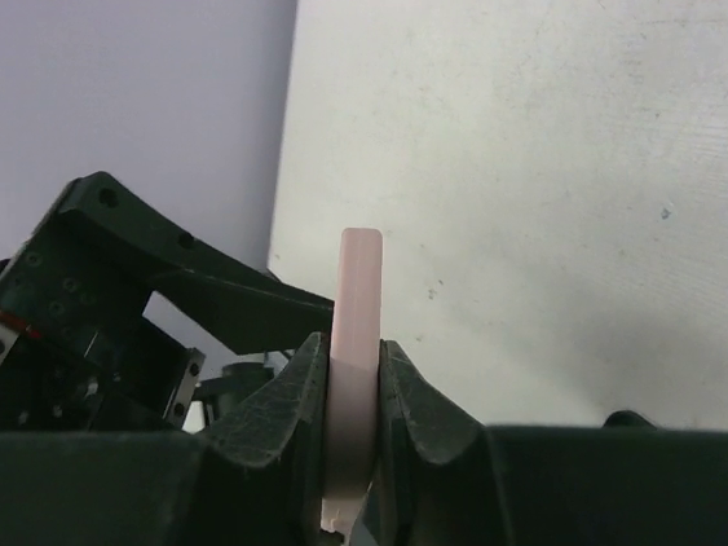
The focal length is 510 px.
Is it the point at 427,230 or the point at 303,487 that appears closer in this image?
the point at 303,487

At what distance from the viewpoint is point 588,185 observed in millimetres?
301

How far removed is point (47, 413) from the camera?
0.17 m

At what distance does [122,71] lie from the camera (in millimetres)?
619

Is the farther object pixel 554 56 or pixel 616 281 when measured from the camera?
pixel 554 56

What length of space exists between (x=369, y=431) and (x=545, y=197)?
0.26 metres

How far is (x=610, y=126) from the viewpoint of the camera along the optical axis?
0.947 feet

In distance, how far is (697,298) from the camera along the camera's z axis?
0.819ft

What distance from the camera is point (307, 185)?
25.22 inches

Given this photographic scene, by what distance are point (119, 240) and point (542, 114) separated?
10.47 inches

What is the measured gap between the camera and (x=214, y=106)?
0.69 meters

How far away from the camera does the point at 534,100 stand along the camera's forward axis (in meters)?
0.34

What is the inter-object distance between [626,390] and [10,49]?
0.68 metres

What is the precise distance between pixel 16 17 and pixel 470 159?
521mm

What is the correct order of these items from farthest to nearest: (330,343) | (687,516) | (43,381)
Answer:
(43,381), (330,343), (687,516)

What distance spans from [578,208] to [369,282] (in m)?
0.21

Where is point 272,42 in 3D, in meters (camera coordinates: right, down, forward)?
(-0.125, -0.314, 0.695)

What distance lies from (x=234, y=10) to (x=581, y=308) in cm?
58.4

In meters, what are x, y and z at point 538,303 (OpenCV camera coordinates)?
(0.115, 0.020, 0.334)

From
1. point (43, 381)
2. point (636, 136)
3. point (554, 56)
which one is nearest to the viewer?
point (43, 381)

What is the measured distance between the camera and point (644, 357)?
0.894ft

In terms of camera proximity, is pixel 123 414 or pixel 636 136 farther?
pixel 636 136

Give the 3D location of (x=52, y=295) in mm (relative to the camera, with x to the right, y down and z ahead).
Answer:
(-108, 8, 176)
